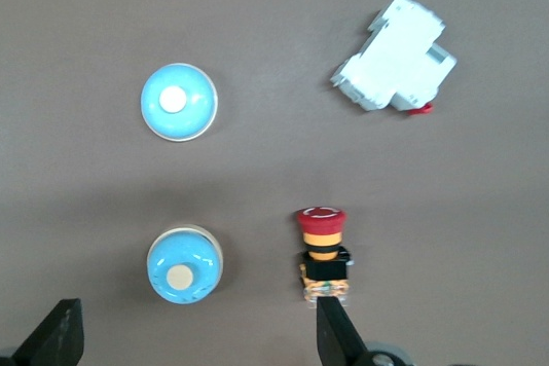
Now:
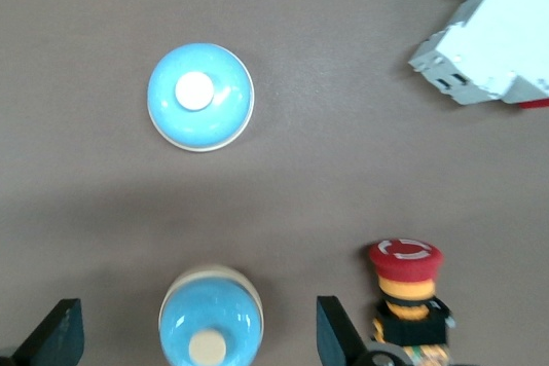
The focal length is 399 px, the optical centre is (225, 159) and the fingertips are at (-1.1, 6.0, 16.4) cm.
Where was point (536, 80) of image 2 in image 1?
[408, 96]
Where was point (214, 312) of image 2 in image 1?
[185, 254]
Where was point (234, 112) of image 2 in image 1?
[202, 114]
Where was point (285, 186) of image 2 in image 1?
[239, 168]
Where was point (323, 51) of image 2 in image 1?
[269, 70]
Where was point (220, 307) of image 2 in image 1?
[189, 251]
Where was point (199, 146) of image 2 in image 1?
[178, 137]
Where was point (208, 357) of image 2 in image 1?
[180, 283]
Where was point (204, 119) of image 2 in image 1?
[180, 119]
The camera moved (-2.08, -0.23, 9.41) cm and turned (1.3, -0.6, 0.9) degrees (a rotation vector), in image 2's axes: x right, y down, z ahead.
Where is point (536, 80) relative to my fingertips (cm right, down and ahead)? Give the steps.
In image 1: (408, 96)
Lens distortion: small
With the camera's turn undone = (408, 96) rotated by (-1.3, 0.6, -0.9) degrees = (412, 102)
Disparity in x = 412 - 536 = -124 px
Pixels from centre = 412 - 225 = 187 px
Depth = (focal length * move right - pixels from centre * move ahead) / disparity = (399 * (-2.08) - 187 * 9.41) / (-124) = (-829.92 - 1759.67) / (-124) = -2589.59 / (-124) = 20.9 cm
Right of the camera ~ 16.5 cm
Down from the camera ~ -4.2 cm
From the fingertips = (right, down, depth) - fingertips = (16.5, -4.2, 20.9) - (-1.1, 6.0, 16.4) = (17.6, -10.2, 4.5) cm
Is that point where the fingertips would close? no
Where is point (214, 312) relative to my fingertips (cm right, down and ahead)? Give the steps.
In image 1: (185, 254)
Lens distortion: small
With the camera's turn undone = (185, 254) rotated by (-1.3, 0.6, -0.9) degrees = (191, 264)
Disparity in y = 264 - 312 = -48 px
Pixels from centre = 264 - 159 = 105 px
Depth = (focal length * move down - pixels from centre * move ahead) / disparity = (399 * (-0.23) - 105 * 9.41) / (-48) = (-91.77 - 988.05) / (-48) = -1079.82 / (-48) = 22.5 cm
Right of the camera = (x - centre x) * depth / focal length = (214 - 225) * 22.5 / 399 = -0.6 cm
Down from the camera = (y - centre y) * depth / focal length = (312 - 159) * 22.5 / 399 = 8.6 cm
From the fingertips = (right, down, depth) - fingertips = (-0.6, 8.6, 22.5) - (-1.1, 6.0, 16.4) = (0.5, 2.6, 6.1) cm
Is that point where the fingertips would close? no
